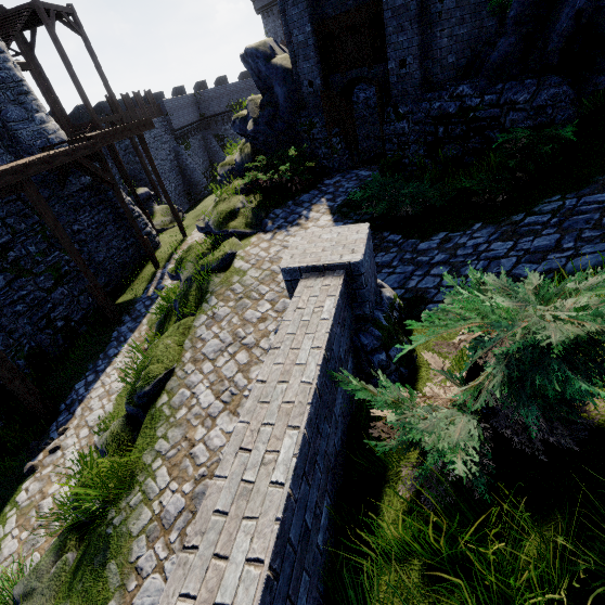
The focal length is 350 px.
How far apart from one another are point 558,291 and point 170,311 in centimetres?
953

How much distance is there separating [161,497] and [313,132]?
38.7 ft

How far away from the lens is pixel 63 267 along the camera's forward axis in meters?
13.5

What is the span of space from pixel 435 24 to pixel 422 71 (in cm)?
101

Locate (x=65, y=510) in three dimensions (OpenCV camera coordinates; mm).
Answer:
(-4074, 3567, 6254)

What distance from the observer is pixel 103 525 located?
224 inches

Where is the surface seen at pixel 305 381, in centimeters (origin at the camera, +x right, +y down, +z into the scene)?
(2, 59, 266)

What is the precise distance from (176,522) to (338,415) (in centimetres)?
378

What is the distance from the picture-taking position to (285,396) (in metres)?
2.58

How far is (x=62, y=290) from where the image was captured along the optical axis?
1309cm

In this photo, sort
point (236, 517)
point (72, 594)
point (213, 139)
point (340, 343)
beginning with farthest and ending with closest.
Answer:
point (213, 139) → point (72, 594) → point (340, 343) → point (236, 517)

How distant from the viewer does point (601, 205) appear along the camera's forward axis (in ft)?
15.1

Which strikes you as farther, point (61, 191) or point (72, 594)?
point (61, 191)

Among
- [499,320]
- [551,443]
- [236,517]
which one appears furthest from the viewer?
[551,443]

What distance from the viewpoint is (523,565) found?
1.86 meters

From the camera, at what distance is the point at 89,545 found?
18.2 ft

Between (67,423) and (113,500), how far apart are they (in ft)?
15.1

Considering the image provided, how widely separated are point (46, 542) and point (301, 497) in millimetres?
7336

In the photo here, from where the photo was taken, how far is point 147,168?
2568cm

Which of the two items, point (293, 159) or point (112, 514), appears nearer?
point (112, 514)

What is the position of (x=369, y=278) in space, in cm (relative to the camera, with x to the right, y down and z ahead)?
(80, -30, 414)

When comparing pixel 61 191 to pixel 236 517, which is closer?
pixel 236 517

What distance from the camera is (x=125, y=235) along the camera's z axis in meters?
16.8
